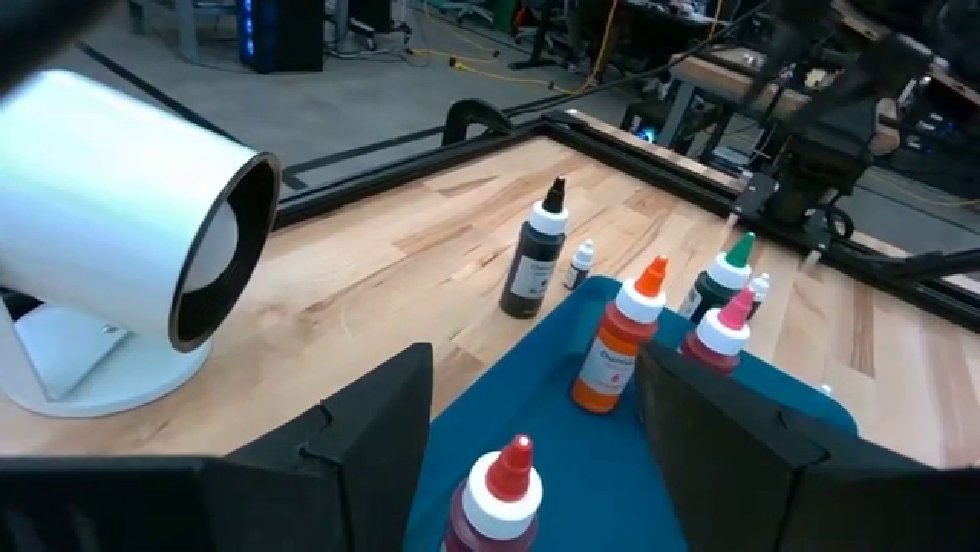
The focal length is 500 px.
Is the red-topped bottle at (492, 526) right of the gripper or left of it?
Hmm, left.
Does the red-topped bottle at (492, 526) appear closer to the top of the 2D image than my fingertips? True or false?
False.
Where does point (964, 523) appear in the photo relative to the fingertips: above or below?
In the photo, point (964, 523) is below the fingertips.
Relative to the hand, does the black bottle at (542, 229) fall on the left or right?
From what I can see, right.
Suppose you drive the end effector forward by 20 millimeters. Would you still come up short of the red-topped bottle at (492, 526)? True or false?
True
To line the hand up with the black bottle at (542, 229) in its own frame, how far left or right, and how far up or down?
It's 0.025 meters to the right and 0.033 meters down in the gripper's frame.
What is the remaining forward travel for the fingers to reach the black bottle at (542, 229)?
Approximately 0.258 meters.
